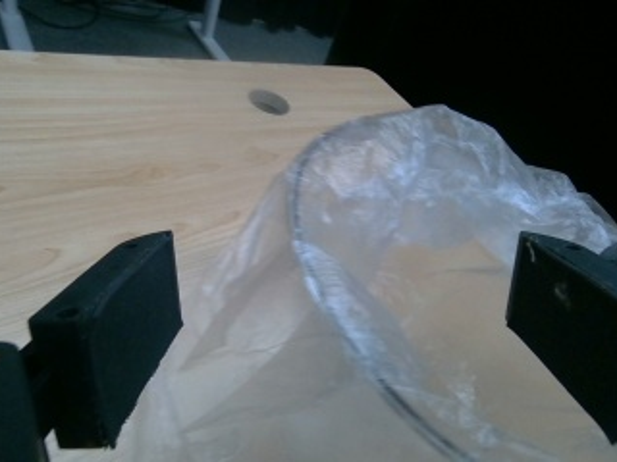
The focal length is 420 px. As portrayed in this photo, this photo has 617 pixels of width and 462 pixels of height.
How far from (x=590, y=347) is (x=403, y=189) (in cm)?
10.5

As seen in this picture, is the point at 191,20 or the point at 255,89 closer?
the point at 255,89

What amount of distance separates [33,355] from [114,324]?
0.01 m

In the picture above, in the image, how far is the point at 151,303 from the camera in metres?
0.09

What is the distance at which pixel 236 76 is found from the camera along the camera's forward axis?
50.0 cm

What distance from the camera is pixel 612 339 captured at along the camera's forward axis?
71 millimetres

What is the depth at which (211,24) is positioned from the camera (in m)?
1.91

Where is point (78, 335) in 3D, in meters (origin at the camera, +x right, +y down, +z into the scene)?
(-0.036, 0.017, 0.065)

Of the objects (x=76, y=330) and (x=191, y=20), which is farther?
(x=191, y=20)

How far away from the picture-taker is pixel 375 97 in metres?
0.61

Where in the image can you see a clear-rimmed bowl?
(328, 280)

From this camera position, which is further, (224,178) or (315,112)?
(315,112)

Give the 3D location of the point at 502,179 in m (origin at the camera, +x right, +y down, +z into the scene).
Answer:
(0.087, -0.023, 0.189)

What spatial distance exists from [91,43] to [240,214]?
1.62 meters

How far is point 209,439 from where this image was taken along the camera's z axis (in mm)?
222

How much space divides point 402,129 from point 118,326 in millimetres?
141

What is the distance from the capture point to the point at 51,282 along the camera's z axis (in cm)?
24.9

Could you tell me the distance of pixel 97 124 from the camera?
35.5 cm
